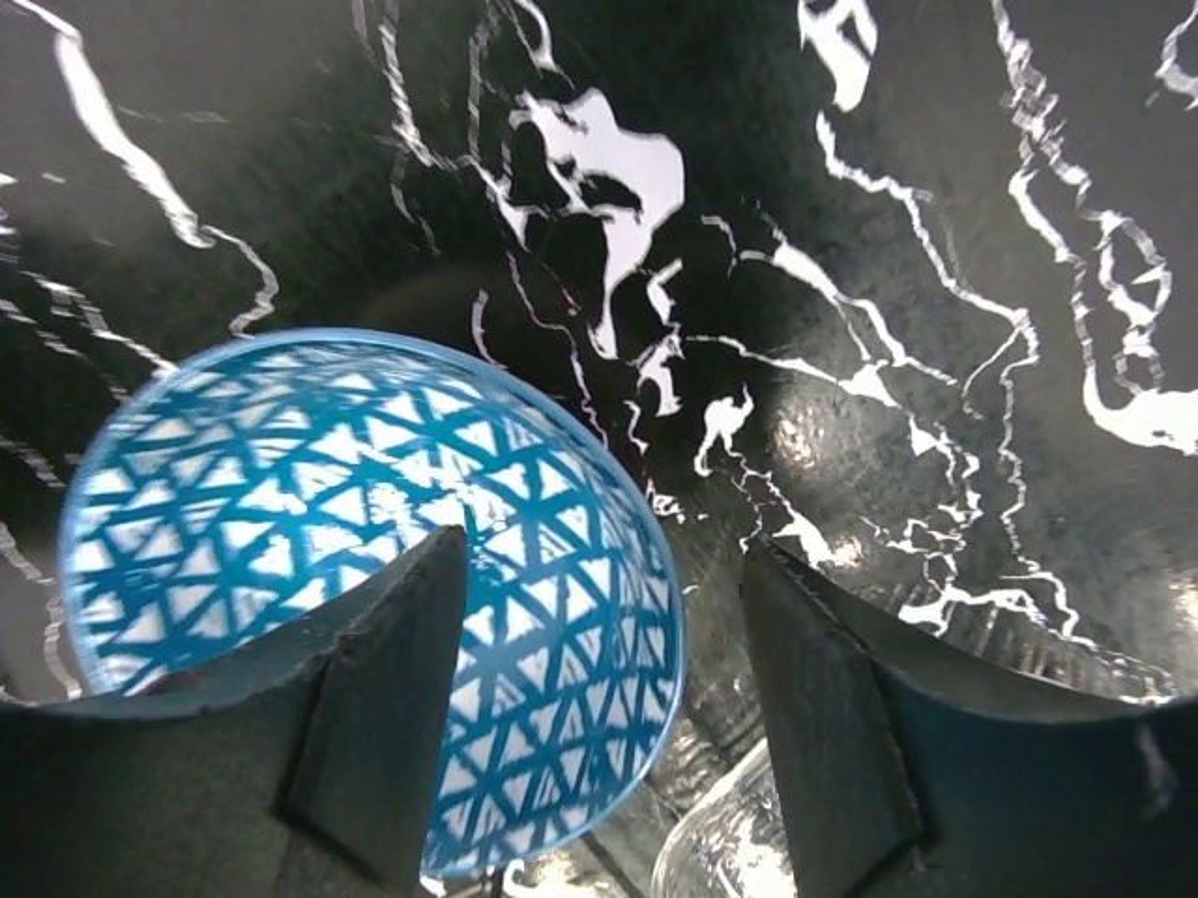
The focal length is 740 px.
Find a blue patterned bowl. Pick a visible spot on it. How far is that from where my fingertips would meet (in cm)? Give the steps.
Where the fingertips would meet: pixel (597, 552), depth ≈ 14.9 cm
Blue patterned bowl: pixel (272, 472), depth ≈ 16.5 cm
Ahead = object depth - fingertip depth = 16.5 - 14.9 = 1.6 cm
Right of the fingertips ≈ -7.4 cm
Down from the fingertips ≈ -1.6 cm
Straight-line distance = sqrt(ahead^2 + right^2 + down^2) = sqrt(1.6^2 + (-7.4)^2 + (-1.6)^2) = 7.7 cm
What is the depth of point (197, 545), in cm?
15.8
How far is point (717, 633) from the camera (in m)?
0.198
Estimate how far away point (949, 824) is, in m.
0.056
